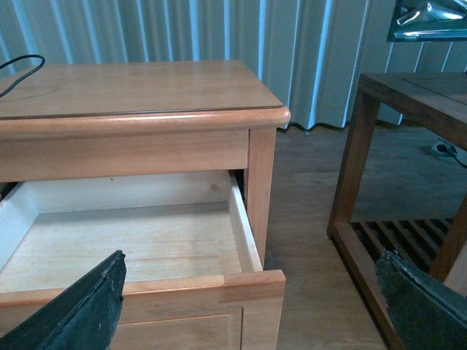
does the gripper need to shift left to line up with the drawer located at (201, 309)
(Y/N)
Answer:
Y
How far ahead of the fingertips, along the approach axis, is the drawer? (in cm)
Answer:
11.3
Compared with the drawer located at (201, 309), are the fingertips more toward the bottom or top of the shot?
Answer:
top
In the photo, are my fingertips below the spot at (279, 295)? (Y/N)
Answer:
N
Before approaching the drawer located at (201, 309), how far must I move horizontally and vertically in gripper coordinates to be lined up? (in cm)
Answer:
left 2.6; down 16.8
